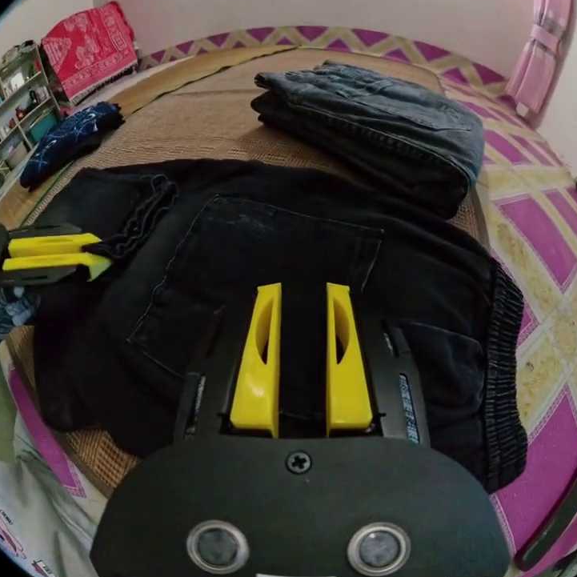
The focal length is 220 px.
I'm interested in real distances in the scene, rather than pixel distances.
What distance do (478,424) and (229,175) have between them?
0.376m

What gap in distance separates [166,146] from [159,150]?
0.018 m

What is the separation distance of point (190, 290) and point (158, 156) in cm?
33.7

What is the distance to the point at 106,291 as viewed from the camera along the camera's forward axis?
0.194 meters

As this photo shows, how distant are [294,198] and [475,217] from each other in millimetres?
271

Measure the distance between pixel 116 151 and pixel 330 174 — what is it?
1.685ft

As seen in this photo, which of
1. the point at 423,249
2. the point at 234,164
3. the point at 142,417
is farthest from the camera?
the point at 234,164

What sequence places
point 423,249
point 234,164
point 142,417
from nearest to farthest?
point 142,417, point 423,249, point 234,164

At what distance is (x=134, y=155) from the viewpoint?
0.356 metres

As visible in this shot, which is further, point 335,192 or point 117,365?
point 335,192

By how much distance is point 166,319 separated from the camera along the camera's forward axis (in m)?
0.174

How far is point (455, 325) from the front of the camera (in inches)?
6.41

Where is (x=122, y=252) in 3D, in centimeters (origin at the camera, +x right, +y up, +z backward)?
(-19.4, 4.1, -22.0)

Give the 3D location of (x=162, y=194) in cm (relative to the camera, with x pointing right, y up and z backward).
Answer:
(-17.4, 12.8, -26.6)

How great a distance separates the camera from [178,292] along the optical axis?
0.185 m

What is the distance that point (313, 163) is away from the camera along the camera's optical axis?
29.8 centimetres

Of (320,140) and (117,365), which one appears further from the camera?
(320,140)

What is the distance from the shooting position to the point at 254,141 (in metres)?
0.336

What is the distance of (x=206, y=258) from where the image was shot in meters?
0.201

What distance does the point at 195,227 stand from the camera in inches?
8.79

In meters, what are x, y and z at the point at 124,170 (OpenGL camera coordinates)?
(-0.315, 0.221, -0.328)

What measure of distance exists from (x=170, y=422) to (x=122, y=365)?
0.066 metres

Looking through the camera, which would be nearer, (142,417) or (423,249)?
(142,417)
